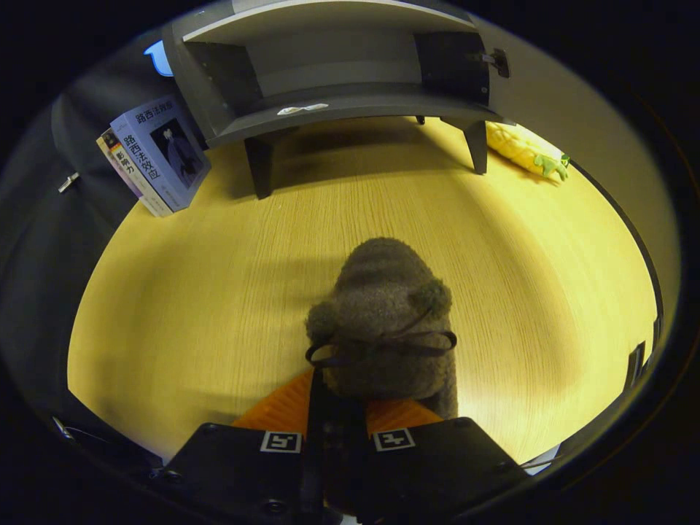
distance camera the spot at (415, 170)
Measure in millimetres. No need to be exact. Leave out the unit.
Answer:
322
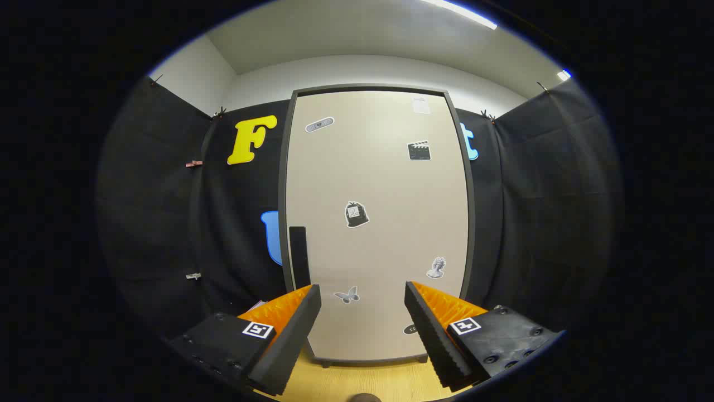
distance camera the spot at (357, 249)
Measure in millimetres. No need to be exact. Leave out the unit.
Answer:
314
